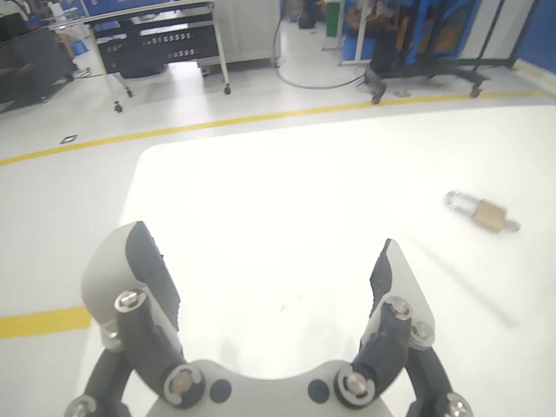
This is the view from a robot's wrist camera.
what is distance of the brass padlock to the camera
Measure in m. Format: JSON -> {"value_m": 0.297}
Sanity check: how long is the brass padlock really (m)? Format: JSON -> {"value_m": 0.102}
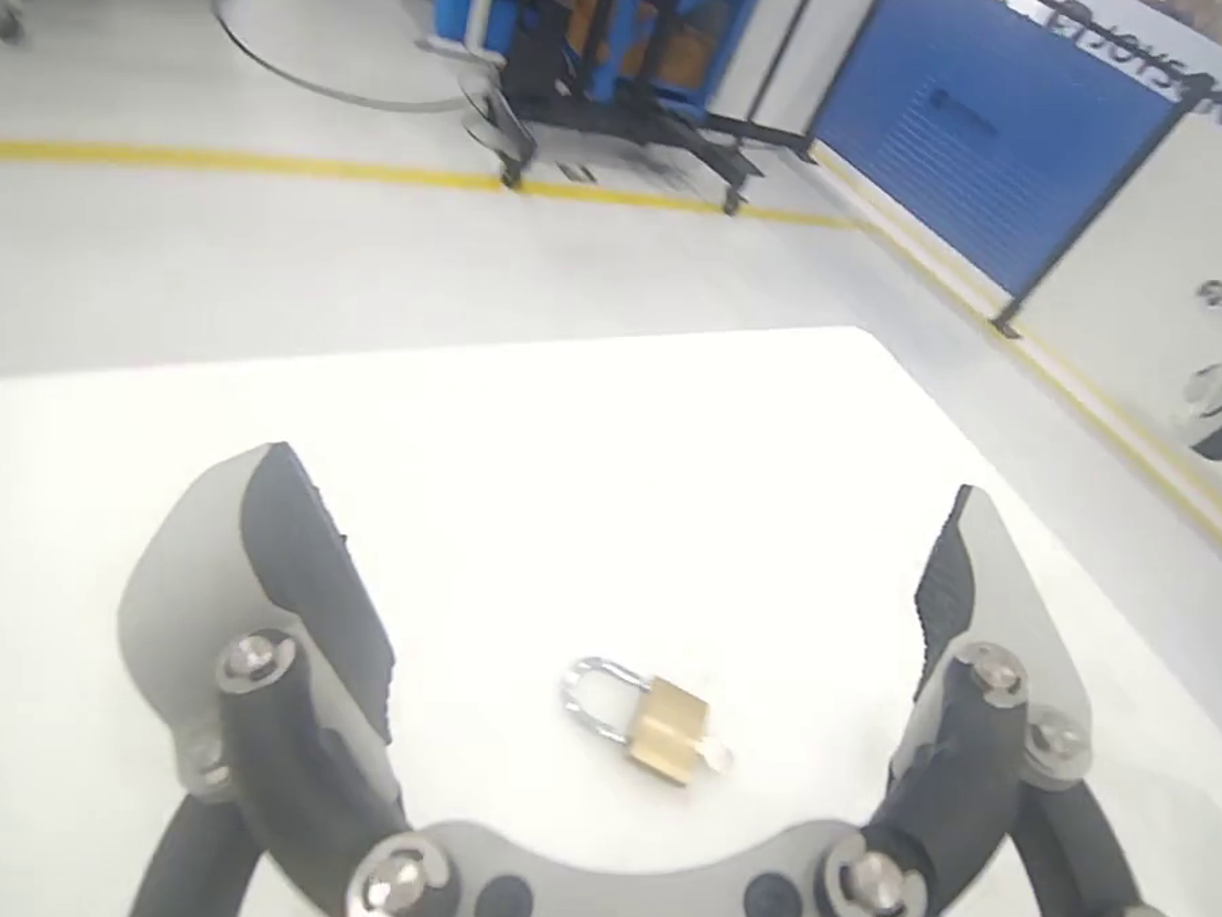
what is distance of the padlock to the camera
Measure in m. Format: JSON -> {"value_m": 0.320}
Sanity check: how long is the padlock really (m)? Format: JSON -> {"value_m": 0.098}
